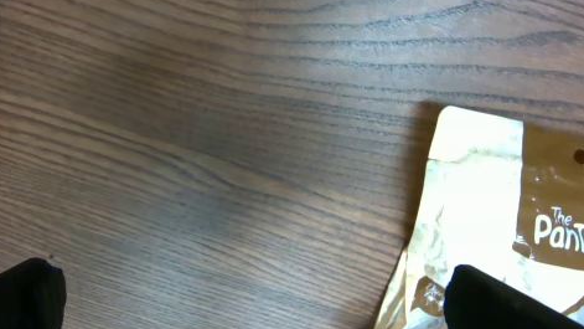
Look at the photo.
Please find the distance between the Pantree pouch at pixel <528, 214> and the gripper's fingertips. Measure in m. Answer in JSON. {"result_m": 0.164}
